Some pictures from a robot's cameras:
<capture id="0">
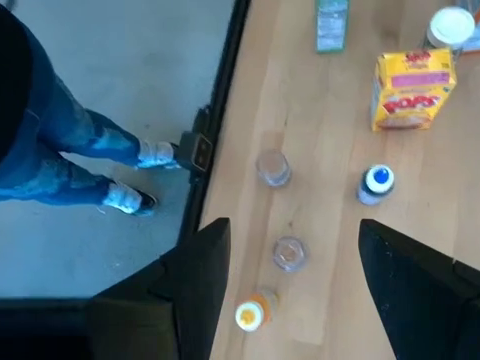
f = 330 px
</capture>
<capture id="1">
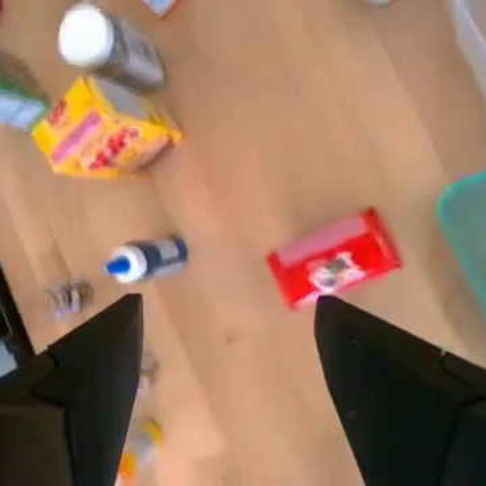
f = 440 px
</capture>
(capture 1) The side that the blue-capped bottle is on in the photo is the left.
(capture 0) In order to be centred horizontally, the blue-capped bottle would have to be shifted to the left.
